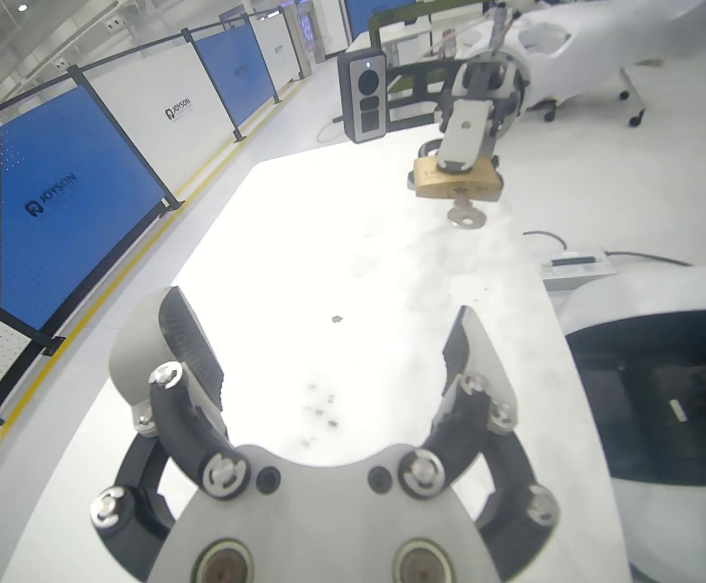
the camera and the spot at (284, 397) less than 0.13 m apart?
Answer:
Nope
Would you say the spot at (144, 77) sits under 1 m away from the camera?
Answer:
Nope
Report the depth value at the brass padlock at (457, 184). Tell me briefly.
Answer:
0.14 m, roughly.
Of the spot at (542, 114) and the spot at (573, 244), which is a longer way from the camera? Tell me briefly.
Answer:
Looks like the spot at (542, 114).
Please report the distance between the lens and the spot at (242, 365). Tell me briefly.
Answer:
That's 0.33 m.
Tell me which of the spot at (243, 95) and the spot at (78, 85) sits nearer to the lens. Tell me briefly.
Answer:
Going with the spot at (78, 85).
